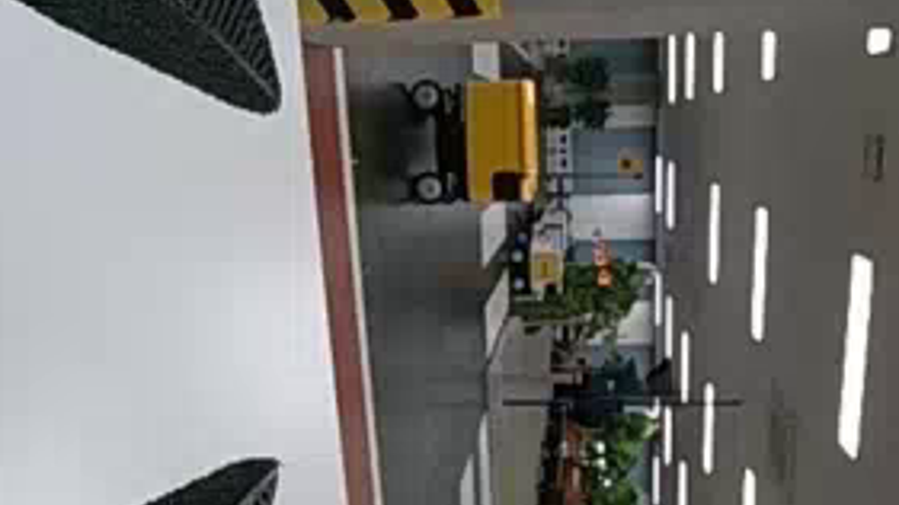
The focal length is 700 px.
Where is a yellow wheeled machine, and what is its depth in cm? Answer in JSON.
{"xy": [484, 113], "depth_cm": 417.0}
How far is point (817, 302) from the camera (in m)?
5.072
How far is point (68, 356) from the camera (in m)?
0.327
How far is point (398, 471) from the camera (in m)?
3.604
